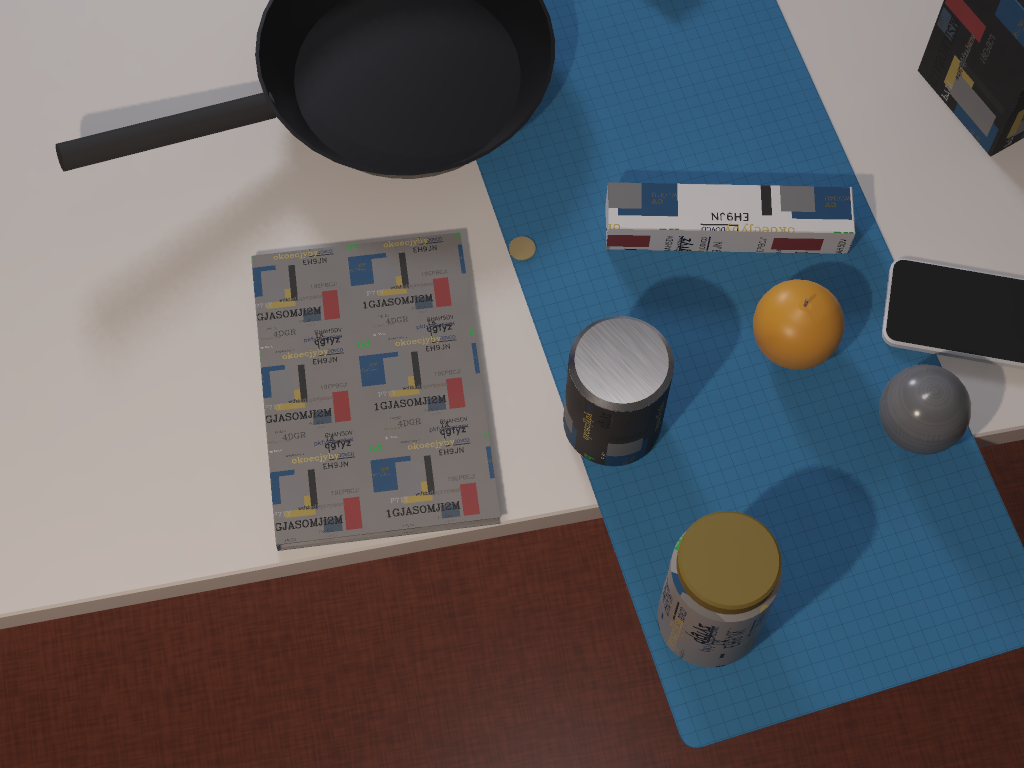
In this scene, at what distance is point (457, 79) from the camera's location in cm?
150.7

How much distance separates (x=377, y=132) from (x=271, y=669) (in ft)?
2.26

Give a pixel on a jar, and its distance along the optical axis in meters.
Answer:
(719,588), 1.191 meters

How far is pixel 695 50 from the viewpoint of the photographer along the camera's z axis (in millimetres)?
1526

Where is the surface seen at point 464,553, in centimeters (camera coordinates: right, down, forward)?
(-5.1, 18.3, 198.7)

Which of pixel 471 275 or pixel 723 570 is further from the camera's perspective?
pixel 471 275

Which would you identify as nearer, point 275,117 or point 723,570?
point 723,570

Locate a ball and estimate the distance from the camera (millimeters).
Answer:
(925, 409), 1323 millimeters

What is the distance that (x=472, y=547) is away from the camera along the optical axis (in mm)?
1990

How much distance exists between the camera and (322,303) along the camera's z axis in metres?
1.41

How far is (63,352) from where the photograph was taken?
4.611ft

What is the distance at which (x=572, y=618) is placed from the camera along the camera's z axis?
195.8 centimetres

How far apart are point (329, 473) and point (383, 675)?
62.5cm

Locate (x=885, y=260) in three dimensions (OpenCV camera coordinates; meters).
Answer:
(0.294, -0.097, 1.446)

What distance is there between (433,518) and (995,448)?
3.034 ft

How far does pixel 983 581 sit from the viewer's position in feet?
4.38

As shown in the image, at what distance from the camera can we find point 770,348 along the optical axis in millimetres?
1370

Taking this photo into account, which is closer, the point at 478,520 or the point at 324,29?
the point at 478,520

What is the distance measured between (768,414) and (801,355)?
56mm
